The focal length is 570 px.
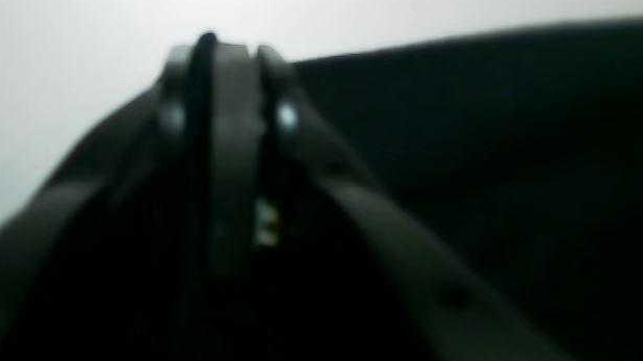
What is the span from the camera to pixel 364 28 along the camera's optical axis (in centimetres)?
14.0

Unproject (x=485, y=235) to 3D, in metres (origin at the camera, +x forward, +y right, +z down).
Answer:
(0.157, 0.040, 0.013)

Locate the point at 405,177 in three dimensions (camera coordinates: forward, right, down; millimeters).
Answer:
(149, 20, -1)

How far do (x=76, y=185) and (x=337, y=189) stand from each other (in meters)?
0.04

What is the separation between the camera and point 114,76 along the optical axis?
4.78 inches

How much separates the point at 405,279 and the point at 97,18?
91 mm

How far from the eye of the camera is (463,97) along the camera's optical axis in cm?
14.9

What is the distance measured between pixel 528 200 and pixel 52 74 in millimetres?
122

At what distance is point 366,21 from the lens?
14.0 cm

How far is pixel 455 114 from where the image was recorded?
0.15 meters

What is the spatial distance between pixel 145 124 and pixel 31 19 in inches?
1.88

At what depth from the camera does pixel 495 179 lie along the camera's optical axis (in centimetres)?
15.5

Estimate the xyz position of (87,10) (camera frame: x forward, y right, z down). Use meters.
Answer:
(0.118, -0.053, -0.038)

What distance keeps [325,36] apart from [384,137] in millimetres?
29

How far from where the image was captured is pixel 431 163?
150 millimetres

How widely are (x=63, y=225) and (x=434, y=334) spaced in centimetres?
4.5

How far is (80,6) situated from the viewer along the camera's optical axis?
11.8 centimetres

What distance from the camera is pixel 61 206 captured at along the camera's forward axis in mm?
73
